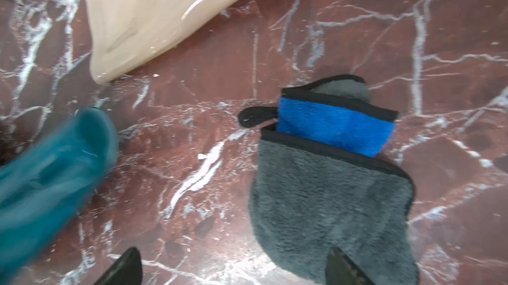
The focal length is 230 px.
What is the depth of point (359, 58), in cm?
20.3
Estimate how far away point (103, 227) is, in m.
0.287
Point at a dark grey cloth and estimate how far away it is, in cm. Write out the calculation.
Pixel: (330, 197)
Edges: (251, 192), (406, 238)
Apparent span = sqrt((406 - 251)**2 + (238 - 192)**2) = 162 px
Physical span ~ 11.6 cm
Depth = focal length * physical span / apparent span = 230 * 11.6 / 162 = 16.5 cm
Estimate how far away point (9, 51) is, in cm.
34.0
